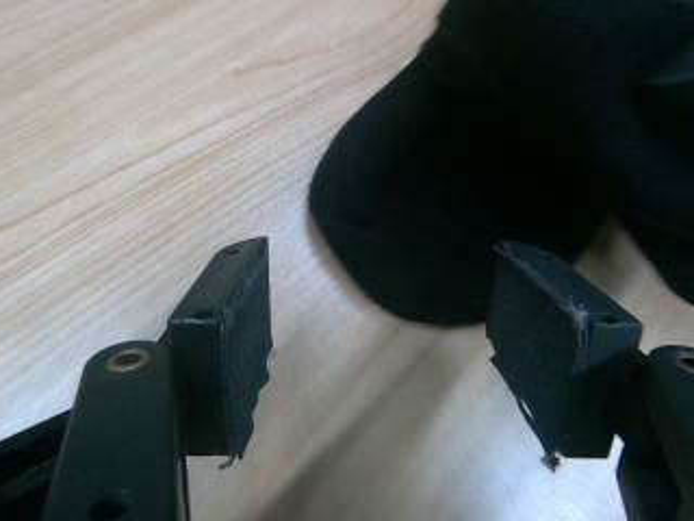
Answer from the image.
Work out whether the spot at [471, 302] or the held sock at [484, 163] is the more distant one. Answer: The held sock at [484, 163].
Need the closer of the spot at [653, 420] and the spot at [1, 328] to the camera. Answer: The spot at [653, 420].
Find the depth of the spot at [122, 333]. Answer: 11.4 cm.
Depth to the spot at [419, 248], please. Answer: 11.9 cm.
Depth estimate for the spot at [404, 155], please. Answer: 13.4 cm.
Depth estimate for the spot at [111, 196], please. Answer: 13.2 cm.
